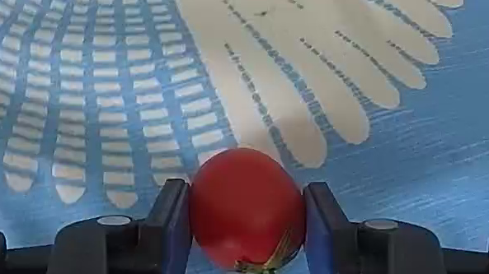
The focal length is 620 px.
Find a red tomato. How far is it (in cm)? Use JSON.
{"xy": [246, 208], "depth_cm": 12.2}
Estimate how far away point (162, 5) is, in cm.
15.5
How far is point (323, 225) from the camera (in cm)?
10.8
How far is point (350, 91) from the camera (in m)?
0.147
